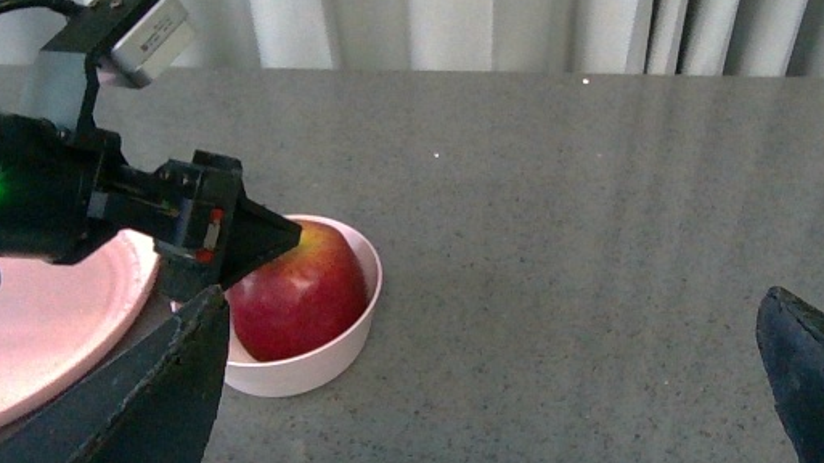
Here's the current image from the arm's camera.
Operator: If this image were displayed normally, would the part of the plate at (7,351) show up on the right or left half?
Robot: left
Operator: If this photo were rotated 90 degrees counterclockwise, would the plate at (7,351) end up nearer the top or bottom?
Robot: bottom
